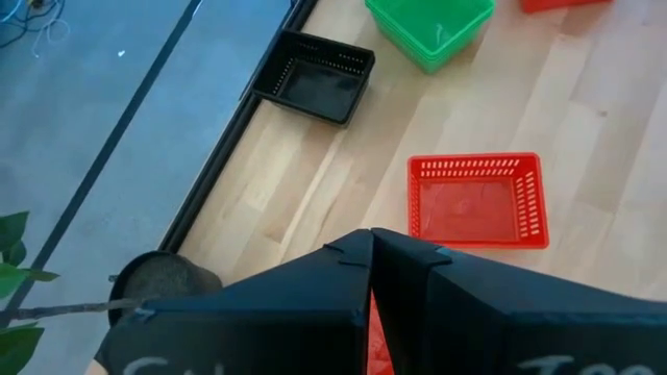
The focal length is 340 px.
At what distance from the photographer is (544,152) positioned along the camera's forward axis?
1.519ft

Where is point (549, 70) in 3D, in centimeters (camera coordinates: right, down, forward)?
(31.5, -17.8, 49.4)

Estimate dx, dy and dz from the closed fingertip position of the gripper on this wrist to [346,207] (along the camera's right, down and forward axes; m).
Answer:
(0.005, 0.006, 0.382)

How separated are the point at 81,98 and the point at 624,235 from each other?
2.266 meters

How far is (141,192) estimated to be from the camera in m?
1.561

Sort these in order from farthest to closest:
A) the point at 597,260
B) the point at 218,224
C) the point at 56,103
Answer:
the point at 56,103 > the point at 218,224 > the point at 597,260

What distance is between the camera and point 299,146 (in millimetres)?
530

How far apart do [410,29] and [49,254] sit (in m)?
1.877

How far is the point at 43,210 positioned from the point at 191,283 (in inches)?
69.83

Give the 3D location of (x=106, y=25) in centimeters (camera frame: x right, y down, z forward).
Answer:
(-130.1, -93.7, 189.5)

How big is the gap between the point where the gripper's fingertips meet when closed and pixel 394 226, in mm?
370

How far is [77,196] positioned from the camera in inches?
63.68

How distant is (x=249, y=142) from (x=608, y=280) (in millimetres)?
528

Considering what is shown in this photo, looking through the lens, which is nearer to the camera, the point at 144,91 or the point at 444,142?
the point at 444,142

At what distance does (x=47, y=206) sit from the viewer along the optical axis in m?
1.648

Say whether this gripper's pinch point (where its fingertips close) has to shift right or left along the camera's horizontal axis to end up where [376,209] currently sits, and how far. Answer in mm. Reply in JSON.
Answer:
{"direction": "right", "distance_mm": 48}

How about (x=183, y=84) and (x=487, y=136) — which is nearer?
(x=487, y=136)

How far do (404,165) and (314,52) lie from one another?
0.734 feet

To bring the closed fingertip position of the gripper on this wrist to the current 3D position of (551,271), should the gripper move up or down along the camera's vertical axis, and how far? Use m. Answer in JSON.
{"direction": "down", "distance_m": 0.083}

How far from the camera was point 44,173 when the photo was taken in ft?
5.593

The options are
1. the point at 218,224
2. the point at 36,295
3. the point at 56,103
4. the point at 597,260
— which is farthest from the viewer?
the point at 56,103

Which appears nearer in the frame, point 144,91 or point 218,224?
point 218,224

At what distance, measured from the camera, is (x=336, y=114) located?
1.692 feet

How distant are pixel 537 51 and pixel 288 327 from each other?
0.605 metres

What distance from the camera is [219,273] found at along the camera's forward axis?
1.645 ft

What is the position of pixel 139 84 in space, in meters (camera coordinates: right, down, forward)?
(-1.020, -0.547, 1.734)

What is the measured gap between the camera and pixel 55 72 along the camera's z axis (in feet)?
6.141
